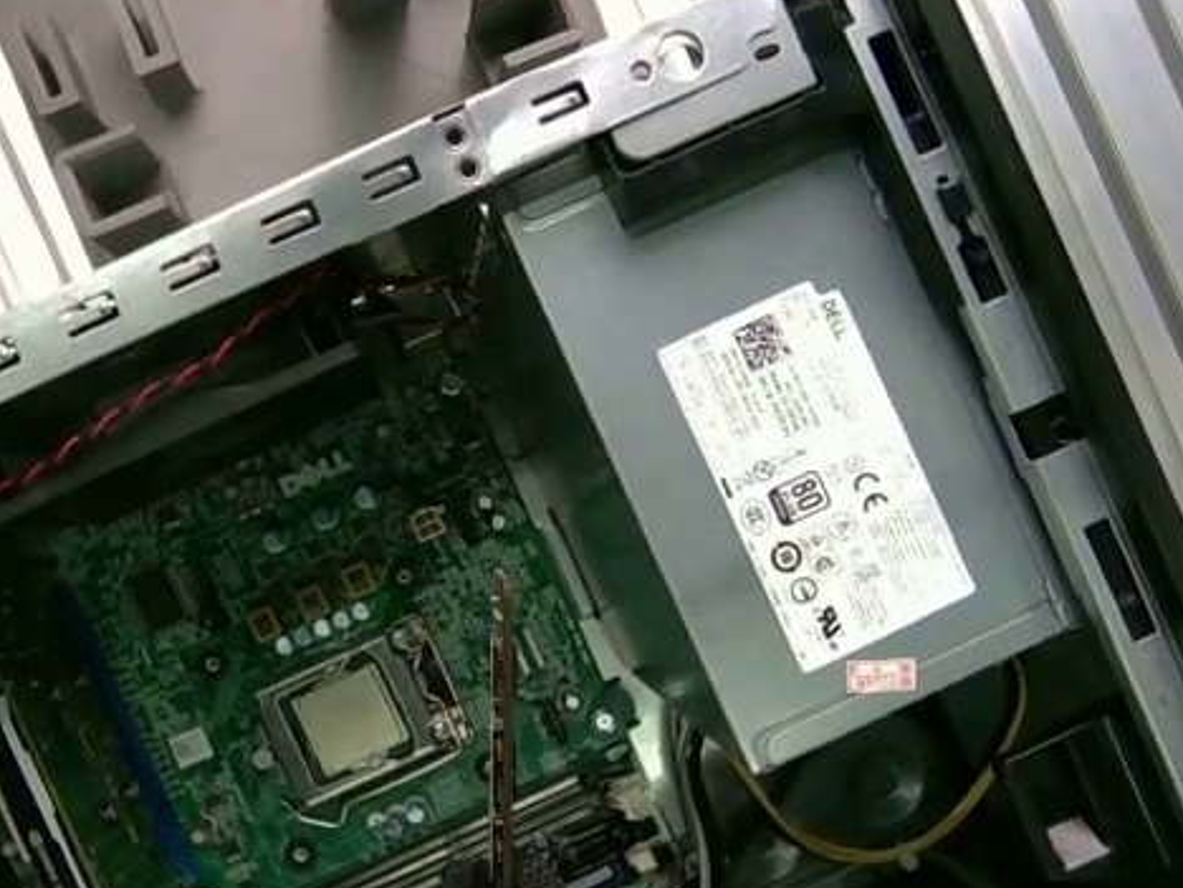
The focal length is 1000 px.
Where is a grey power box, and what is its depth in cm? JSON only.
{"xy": [792, 479], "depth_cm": 21.8}
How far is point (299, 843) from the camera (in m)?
0.358
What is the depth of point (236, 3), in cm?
36.0
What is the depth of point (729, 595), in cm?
21.8
